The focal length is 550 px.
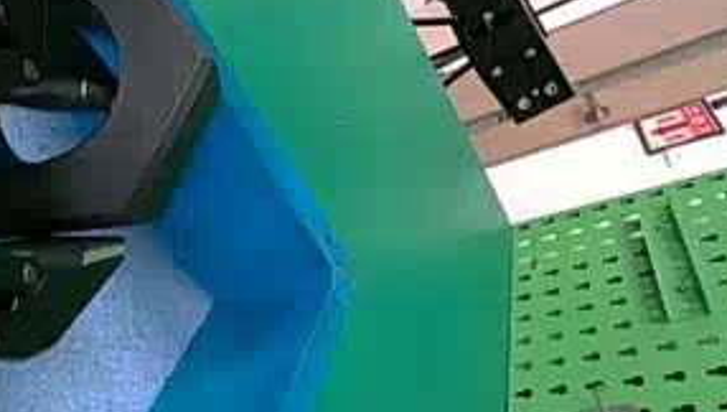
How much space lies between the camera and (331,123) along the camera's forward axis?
1.892ft

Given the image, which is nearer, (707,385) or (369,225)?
(369,225)

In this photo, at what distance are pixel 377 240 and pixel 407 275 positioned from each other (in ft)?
0.236

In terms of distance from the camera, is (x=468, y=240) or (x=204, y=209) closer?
(x=204, y=209)

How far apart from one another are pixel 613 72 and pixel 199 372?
6.180 ft

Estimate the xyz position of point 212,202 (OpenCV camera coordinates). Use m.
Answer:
(-0.081, -0.002, 0.291)

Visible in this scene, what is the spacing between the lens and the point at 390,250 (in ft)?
2.023

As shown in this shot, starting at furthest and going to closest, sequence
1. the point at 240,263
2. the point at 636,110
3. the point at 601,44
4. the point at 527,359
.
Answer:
the point at 601,44, the point at 636,110, the point at 527,359, the point at 240,263

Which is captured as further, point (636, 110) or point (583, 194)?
point (636, 110)

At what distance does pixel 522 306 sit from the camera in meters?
0.955

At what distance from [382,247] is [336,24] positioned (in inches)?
11.20

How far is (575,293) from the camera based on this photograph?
0.921 meters

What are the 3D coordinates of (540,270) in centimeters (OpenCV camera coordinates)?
(31.7, 11.5, 100.4)

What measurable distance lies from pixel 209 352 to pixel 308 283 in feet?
0.212

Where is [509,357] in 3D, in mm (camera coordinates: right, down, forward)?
(228, 236, 879)

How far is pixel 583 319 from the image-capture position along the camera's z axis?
873 millimetres

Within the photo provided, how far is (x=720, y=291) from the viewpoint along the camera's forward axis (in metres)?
0.794

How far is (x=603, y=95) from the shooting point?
160.6 centimetres

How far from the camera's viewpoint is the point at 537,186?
1425mm

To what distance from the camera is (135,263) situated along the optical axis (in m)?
0.297

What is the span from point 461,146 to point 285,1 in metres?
0.507

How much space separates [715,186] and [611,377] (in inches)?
16.90

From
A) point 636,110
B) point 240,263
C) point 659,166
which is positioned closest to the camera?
point 240,263
